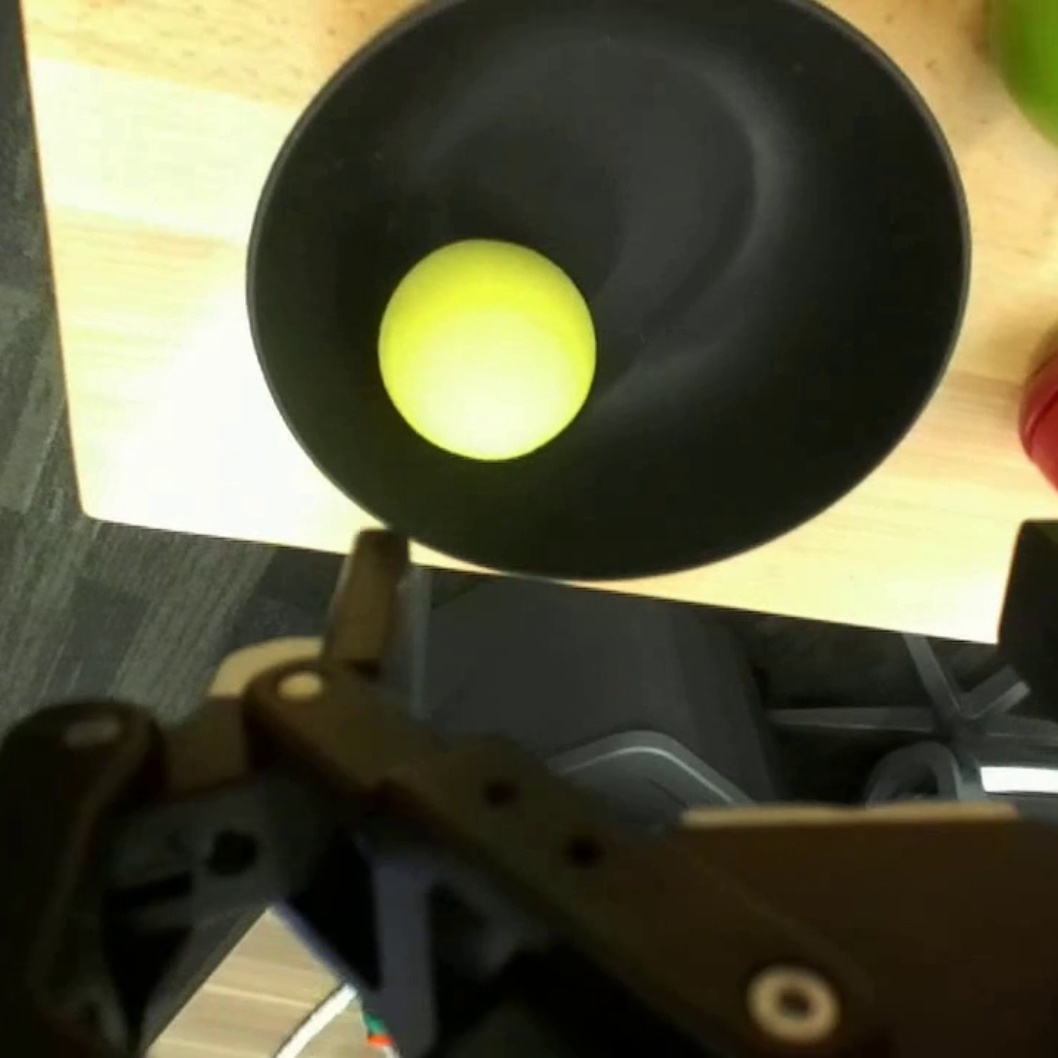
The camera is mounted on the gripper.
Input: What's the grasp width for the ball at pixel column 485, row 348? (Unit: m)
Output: Roughly 0.055 meters.
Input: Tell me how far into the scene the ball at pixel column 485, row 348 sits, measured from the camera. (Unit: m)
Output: Roughly 0.263 meters.
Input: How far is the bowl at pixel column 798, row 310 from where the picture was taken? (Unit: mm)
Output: Roughly 299 millimeters.
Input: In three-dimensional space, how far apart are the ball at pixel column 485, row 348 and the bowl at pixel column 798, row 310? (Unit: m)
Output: Roughly 0.093 meters.
